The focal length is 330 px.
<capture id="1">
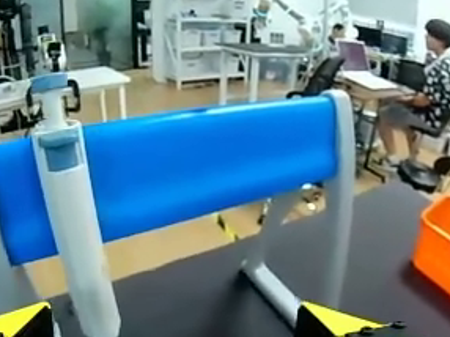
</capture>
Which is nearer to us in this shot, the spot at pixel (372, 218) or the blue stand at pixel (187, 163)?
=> the blue stand at pixel (187, 163)
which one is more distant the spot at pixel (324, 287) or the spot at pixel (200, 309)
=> the spot at pixel (200, 309)
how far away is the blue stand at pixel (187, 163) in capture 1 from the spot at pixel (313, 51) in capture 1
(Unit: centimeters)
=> 278.8 centimeters
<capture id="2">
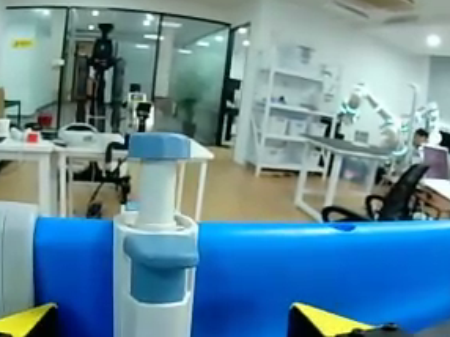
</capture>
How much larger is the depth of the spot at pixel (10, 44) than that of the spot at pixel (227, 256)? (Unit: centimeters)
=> 434.2 centimeters
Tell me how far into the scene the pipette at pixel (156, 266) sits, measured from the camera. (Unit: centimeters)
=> 7.9 centimeters
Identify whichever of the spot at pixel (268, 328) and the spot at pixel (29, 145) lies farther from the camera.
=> the spot at pixel (29, 145)
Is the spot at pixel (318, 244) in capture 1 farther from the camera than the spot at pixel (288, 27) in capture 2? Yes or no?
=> no
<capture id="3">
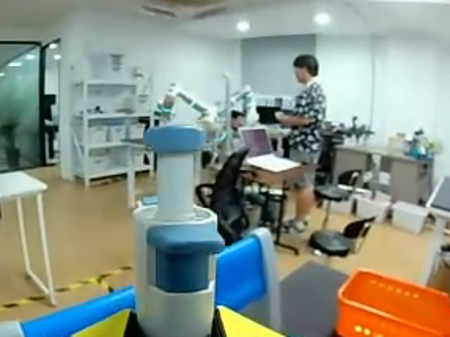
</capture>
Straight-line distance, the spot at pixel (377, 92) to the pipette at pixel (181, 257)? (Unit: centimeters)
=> 545.2 centimeters
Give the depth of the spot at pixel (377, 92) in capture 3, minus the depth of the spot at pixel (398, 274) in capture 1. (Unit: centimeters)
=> 434.4 centimeters
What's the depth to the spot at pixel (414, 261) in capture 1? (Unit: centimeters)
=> 48.0 centimeters
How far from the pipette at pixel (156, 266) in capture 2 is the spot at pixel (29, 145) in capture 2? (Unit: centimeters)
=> 156.6 centimeters
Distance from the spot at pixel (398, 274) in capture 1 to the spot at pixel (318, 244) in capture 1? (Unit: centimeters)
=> 14.6 centimeters
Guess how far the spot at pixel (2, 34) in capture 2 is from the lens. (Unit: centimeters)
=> 431.0 centimeters
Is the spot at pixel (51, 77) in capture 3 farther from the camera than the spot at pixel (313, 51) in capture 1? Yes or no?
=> yes
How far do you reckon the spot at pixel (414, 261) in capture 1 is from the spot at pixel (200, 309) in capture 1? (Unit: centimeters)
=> 36.2 centimeters
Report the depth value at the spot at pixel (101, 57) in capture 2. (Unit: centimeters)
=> 262.8 centimeters
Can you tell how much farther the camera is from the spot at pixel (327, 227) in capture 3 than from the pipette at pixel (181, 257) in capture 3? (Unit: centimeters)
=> 321.6 centimeters
